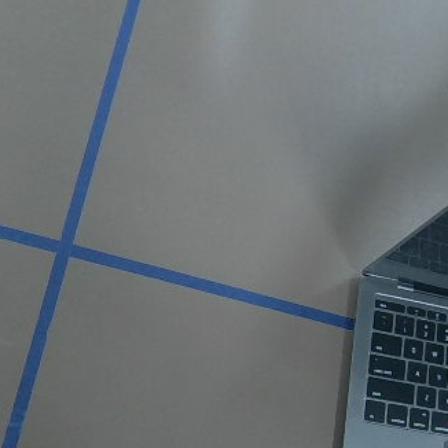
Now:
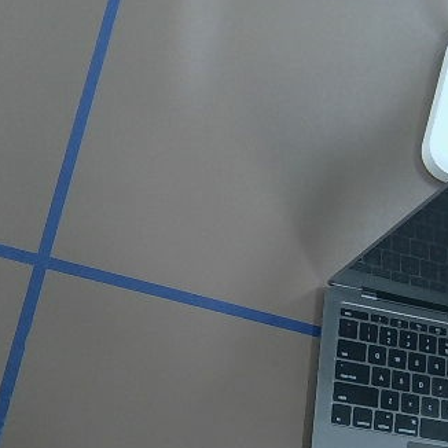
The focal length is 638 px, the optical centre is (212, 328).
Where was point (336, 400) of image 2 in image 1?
[369, 396]
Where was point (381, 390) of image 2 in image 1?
[417, 387]
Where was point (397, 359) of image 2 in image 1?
[435, 354]
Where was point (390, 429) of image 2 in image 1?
[427, 427]
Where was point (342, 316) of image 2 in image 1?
[377, 308]
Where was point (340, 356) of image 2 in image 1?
[374, 350]
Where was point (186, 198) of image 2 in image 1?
[214, 184]
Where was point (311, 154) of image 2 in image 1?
[345, 138]
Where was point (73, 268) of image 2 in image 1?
[97, 256]
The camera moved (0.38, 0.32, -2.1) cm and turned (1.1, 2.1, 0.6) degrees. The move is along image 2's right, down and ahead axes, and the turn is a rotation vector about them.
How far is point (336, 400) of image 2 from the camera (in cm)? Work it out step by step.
Match in image 1: (369, 396)
Lens distortion: small
Corrected for the turn = (369, 396) rotated by (-1.1, -2.1, -0.6) degrees = (345, 406)
Shift in x = 345 - 336 = 9 px, too small to triangulate
Estimated depth ≈ 54.0 cm
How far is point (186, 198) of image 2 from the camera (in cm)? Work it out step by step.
Match in image 1: (214, 184)
Lens distortion: small
Corrected for the turn = (214, 184) rotated by (-1.1, -2.1, -0.6) degrees = (189, 197)
Shift in x = 189 - 186 = 3 px, too small to triangulate
Estimated depth ≈ 55.1 cm
